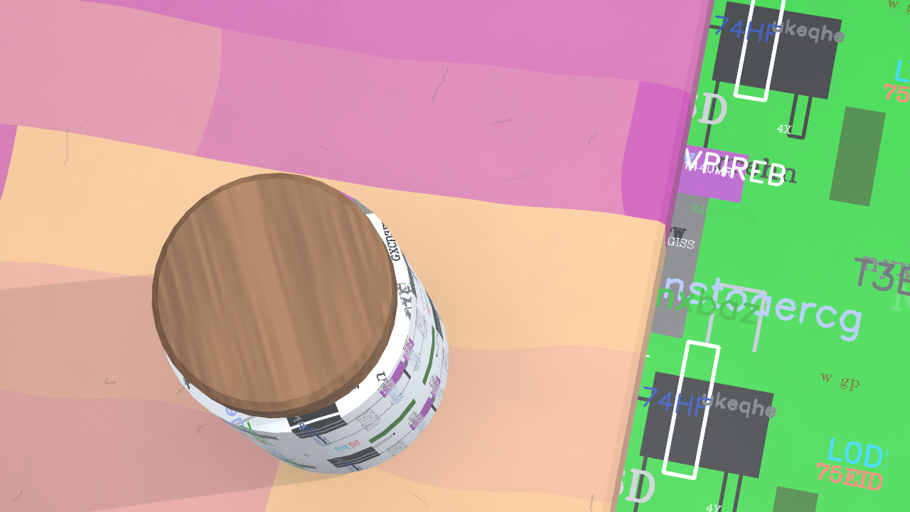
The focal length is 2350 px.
Question: From the camera, how far is the surface at (876, 38)? A rough figure will do.
Answer: Around 1660 mm

Question: Checking: how far is the surface at (747, 371) from my camera right now? A rough figure will do.
Answer: Around 1619 mm

Question: what is distance between the surface at (876, 38) and the surface at (170, 326)
A rough figure will do.
Answer: Around 1153 mm

